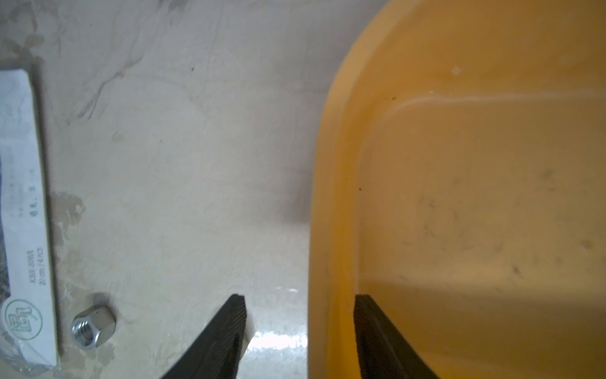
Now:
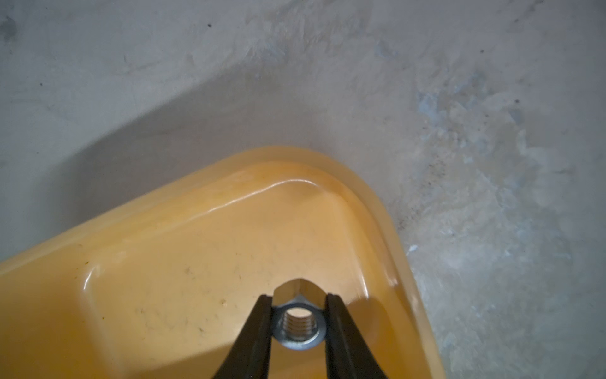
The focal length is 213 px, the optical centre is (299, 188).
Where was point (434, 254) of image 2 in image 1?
out of view
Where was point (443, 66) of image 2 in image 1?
out of view
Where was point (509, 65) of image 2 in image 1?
out of view
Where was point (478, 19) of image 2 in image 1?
out of view
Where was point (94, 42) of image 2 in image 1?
[271, 41]
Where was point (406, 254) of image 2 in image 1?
out of view
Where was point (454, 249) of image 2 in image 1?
out of view
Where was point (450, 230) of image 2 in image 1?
out of view
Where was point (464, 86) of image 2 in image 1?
out of view
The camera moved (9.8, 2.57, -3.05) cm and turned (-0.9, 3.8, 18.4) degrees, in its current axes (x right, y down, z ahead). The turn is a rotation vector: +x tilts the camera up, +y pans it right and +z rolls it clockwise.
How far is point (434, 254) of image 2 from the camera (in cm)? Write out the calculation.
Same point in image 1: out of view, so can't triangulate
Depth by eye: about 15.0 cm
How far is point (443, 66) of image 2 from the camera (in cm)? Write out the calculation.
Same point in image 1: out of view, so can't triangulate
Depth by eye: about 13.5 cm
